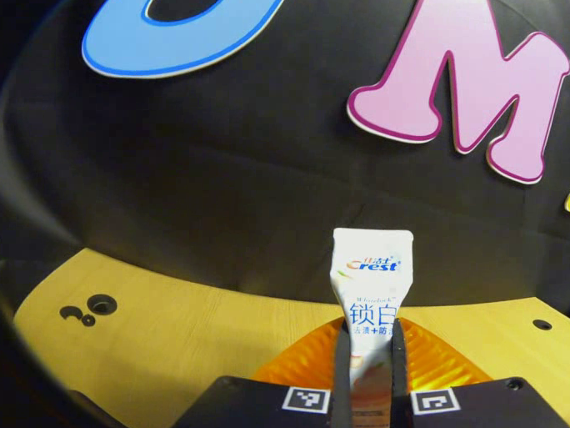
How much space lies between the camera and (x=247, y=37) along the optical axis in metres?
0.228

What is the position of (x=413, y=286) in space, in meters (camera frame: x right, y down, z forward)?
(0.206, 0.142, 0.393)

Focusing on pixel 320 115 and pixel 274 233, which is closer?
pixel 320 115

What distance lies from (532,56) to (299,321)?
59.1 cm

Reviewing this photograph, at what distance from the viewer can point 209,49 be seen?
233mm

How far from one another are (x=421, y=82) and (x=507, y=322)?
21.38 inches

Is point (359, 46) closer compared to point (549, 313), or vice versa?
point (359, 46)

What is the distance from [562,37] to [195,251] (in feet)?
2.410

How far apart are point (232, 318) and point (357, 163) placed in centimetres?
30.5

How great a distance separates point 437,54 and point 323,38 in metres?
0.135

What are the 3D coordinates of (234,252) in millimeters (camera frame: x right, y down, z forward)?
(-74, 60, 375)

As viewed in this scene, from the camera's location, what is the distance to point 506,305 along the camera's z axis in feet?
1.382

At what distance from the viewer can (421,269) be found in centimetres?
37.0

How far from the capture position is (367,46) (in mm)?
229

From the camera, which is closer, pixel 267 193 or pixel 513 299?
pixel 267 193

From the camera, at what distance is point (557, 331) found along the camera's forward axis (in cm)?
29.2

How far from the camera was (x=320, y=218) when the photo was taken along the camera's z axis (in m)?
0.334

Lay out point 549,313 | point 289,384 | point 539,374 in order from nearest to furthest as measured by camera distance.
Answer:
point 289,384 → point 539,374 → point 549,313

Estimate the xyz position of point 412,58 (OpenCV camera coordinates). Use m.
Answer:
(0.127, -0.201, 0.228)

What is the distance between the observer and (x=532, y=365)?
226 millimetres

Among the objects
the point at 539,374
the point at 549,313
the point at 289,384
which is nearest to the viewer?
the point at 289,384

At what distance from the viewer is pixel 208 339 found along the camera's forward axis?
31.7 centimetres

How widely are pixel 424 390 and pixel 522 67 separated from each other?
438mm
